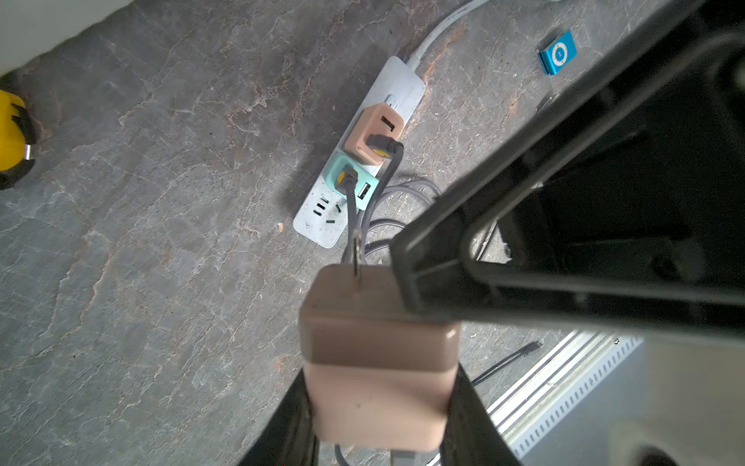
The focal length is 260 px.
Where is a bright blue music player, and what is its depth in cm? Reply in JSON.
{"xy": [558, 53], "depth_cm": 29.8}
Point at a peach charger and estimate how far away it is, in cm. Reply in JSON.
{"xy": [366, 124], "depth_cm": 19.4}
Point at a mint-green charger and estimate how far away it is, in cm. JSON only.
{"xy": [334, 165], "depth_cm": 19.4}
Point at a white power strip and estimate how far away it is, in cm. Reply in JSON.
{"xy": [319, 229], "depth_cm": 24.3}
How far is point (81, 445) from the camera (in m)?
0.245
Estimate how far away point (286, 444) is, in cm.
6.2
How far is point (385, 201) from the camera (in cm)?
28.4
